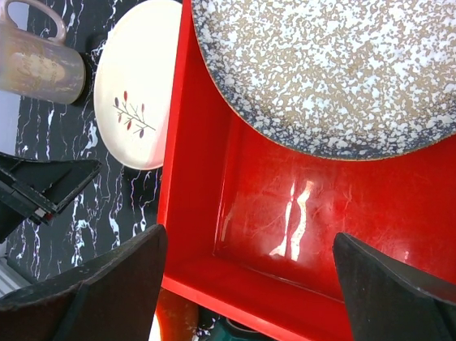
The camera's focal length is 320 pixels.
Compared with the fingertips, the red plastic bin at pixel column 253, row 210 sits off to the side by 5 mm to the right.
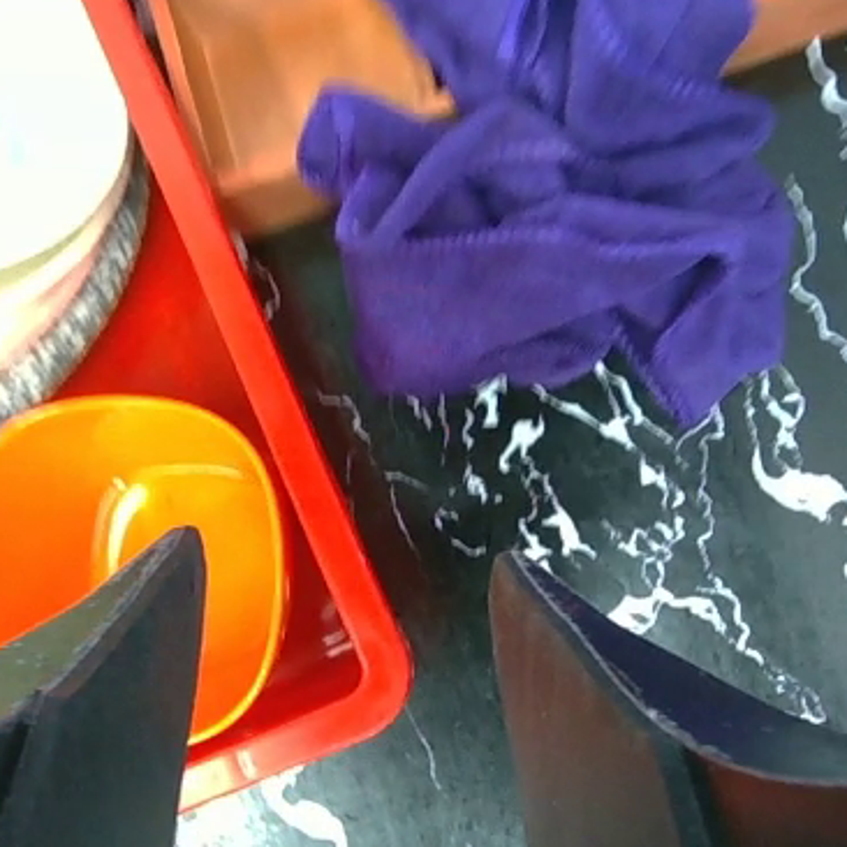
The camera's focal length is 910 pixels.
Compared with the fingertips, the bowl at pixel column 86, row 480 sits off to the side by 95 mm to the left.
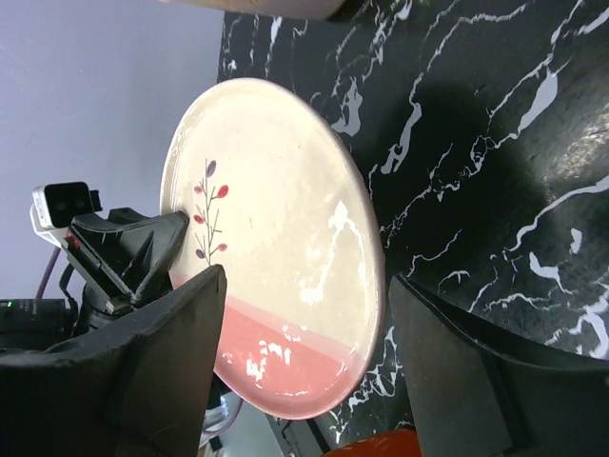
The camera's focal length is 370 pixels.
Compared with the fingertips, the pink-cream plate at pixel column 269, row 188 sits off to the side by 20 mm to the left.
